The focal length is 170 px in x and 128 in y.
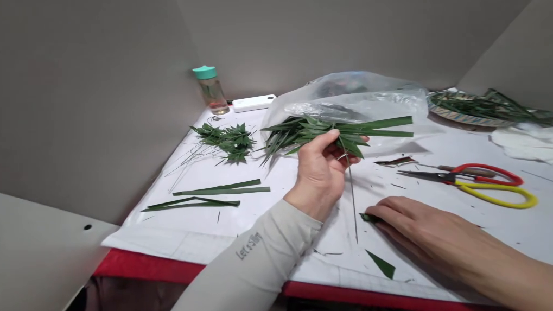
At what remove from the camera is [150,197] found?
300 mm

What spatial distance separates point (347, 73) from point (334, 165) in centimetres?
35.1

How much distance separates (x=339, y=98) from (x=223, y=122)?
325 millimetres

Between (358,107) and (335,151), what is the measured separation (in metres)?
0.143

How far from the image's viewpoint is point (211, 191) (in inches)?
12.24

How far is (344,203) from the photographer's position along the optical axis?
11.49 inches

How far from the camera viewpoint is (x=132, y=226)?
0.860 ft

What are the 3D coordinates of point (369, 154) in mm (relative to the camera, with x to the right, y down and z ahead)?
(182, -4, 359)

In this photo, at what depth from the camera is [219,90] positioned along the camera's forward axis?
486 mm

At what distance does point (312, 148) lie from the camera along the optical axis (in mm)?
206

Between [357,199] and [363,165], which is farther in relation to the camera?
[363,165]

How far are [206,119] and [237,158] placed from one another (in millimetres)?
258

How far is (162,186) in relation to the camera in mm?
318

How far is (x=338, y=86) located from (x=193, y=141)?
38.7 centimetres

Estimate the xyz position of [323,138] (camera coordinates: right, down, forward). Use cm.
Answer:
(5.7, -2.9, 21.4)

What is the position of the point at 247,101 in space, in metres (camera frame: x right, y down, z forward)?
(-0.099, -0.239, 0.537)

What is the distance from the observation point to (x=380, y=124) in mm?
217

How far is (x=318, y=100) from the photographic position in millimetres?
336

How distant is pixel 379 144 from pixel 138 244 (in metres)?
0.434
